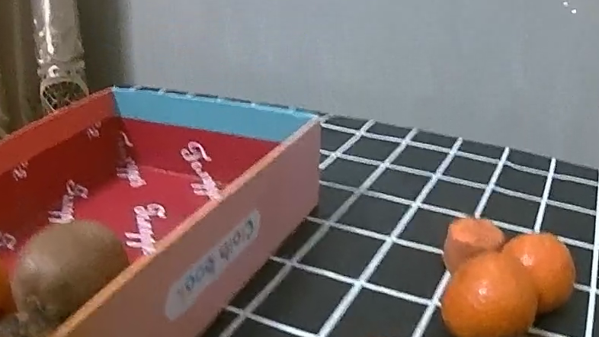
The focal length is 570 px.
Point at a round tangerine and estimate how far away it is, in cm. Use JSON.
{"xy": [488, 300], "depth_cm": 23.0}
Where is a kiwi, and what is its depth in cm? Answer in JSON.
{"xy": [65, 262], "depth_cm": 21.6}
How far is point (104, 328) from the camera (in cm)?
17.8
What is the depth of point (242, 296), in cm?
27.6
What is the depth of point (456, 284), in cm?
24.3
